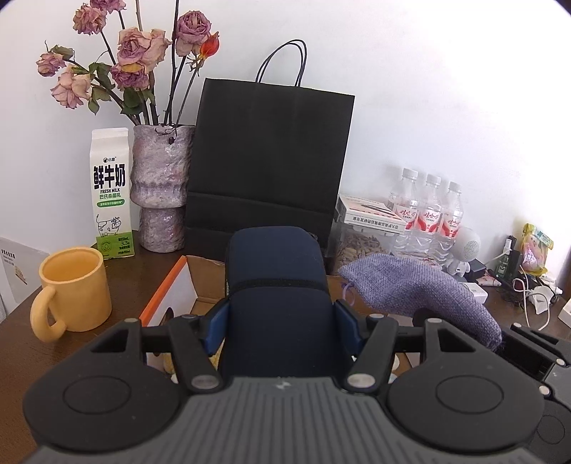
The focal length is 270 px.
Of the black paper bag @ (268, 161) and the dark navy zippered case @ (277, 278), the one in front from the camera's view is the dark navy zippered case.
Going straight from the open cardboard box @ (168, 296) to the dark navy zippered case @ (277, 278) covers 18.1 centimetres.
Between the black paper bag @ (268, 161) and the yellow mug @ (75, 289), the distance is 33.4 centimetres.
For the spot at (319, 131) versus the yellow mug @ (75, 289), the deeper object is the spot at (319, 131).
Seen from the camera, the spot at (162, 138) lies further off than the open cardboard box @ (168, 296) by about 11.7 centimetres.
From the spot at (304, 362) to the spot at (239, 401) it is 6.2 centimetres.
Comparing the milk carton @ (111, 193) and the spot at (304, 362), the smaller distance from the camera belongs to the spot at (304, 362).
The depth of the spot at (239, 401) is 5.2 centimetres.
